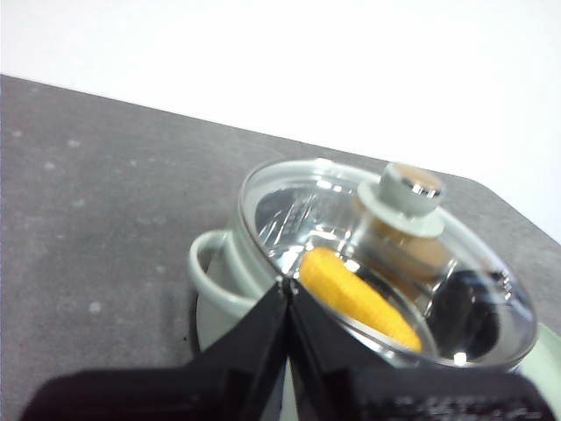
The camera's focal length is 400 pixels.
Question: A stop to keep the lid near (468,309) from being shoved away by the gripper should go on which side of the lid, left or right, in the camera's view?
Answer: right

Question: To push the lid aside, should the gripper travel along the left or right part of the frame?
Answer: right

